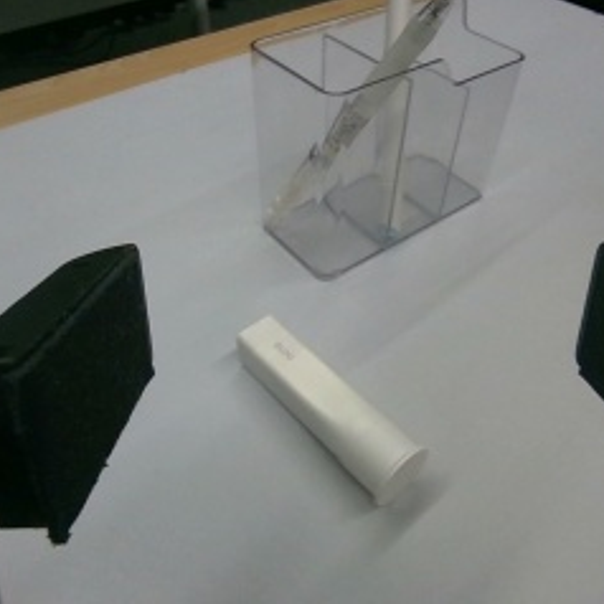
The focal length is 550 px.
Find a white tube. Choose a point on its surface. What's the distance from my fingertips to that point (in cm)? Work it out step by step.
Where the fingertips would meet: pixel (376, 309), depth: about 11.2 cm
White tube: pixel (359, 435), depth: about 20.2 cm
Forward = object depth - fingertip depth = 20.2 - 11.2 = 9.0 cm
Right of the fingertips: about 0.2 cm
Down from the fingertips: about 4.7 cm
Total distance = sqrt(forward^2 + right^2 + down^2) = sqrt(9.0^2 + 0.2^2 + 4.7^2) = 10.2 cm
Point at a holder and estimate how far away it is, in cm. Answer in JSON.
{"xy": [404, 181], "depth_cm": 27.3}
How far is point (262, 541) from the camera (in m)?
0.196
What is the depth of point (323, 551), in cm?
19.4
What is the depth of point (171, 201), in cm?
32.8
